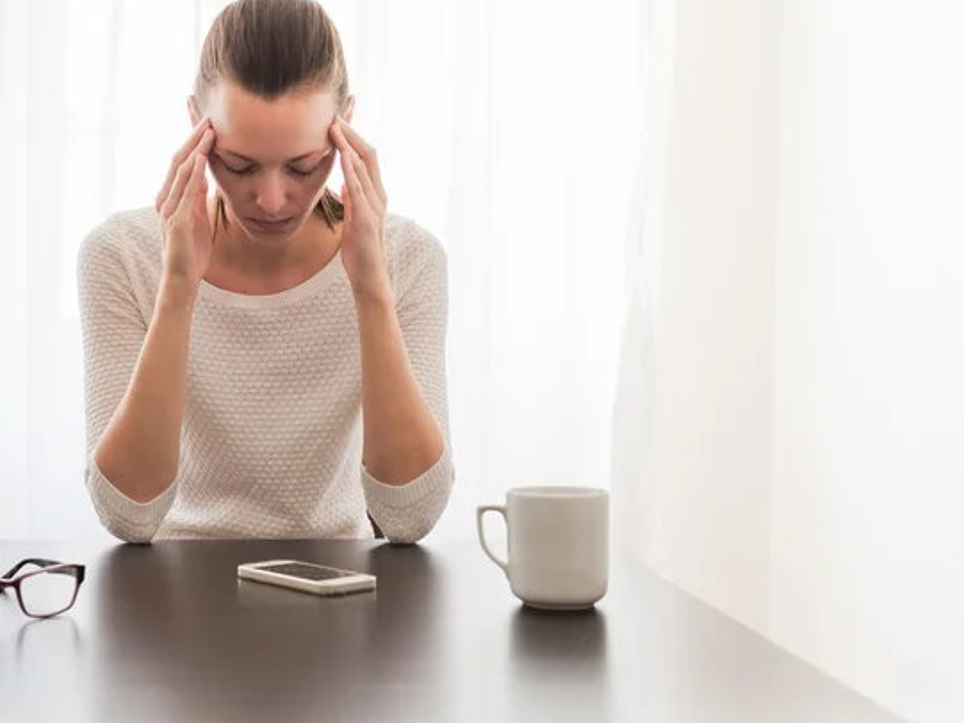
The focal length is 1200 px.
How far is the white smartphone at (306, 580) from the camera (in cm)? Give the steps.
Edge pixels: (238, 566), (374, 590)
Physical size across the line of sight ≈ 10.7 cm
Size in pixels = √((374 - 238)² + (590 - 566)²) = 138 px
Depth = focal length · physical size / size in pixels = 1200 · 10.7 / 138 = 93.0 cm
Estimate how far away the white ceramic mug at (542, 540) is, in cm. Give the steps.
Edge pixels: (478, 541), (609, 541)
Physical size across the line of sight ≈ 9.3 cm
Size in pixels = 609 - 478 = 131 px
Depth = focal length · physical size / size in pixels = 1200 · 9.3 / 131 = 85.2 cm
